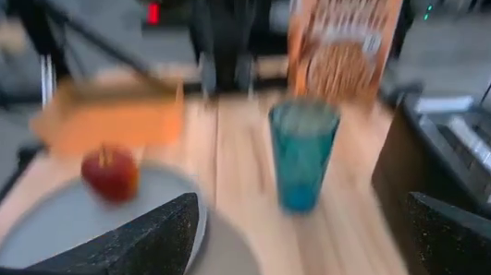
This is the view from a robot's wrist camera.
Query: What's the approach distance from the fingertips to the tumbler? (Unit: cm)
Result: 25.8 centimeters
